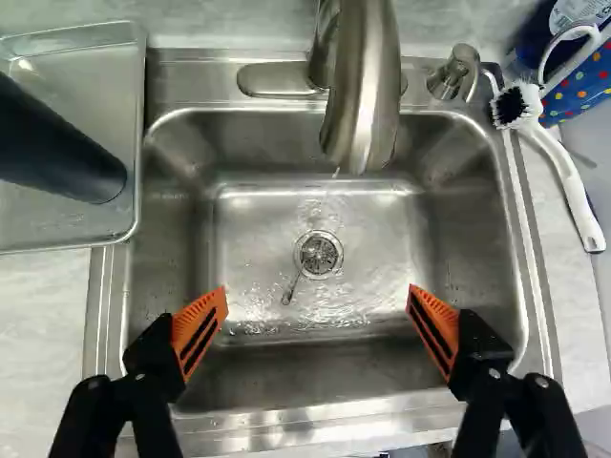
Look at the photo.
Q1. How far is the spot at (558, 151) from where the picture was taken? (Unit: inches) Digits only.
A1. 13.5

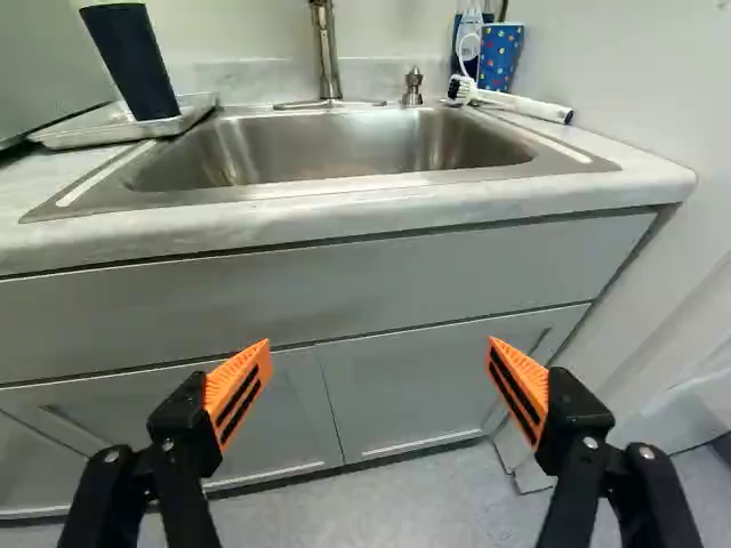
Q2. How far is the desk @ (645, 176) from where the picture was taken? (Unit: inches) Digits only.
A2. 12.3

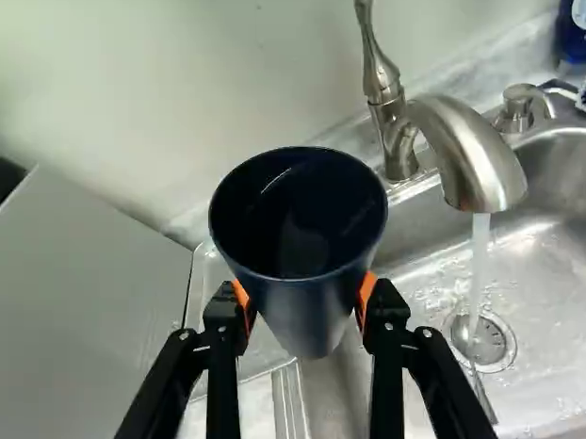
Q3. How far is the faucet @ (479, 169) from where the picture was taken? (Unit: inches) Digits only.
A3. 5.9

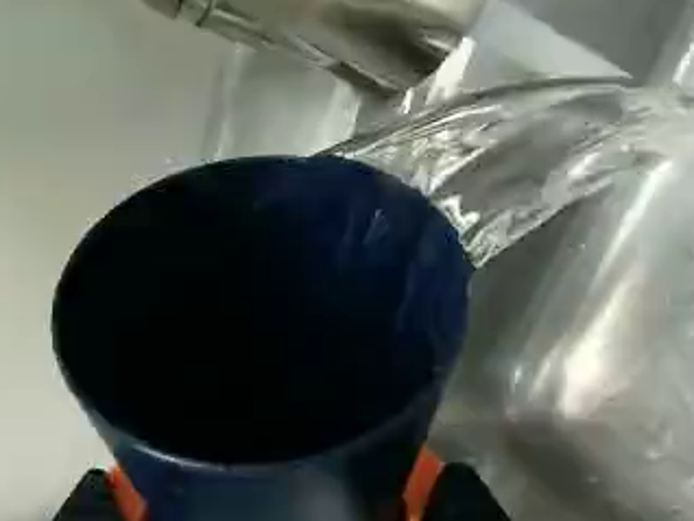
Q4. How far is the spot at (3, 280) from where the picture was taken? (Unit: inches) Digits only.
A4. 15.5

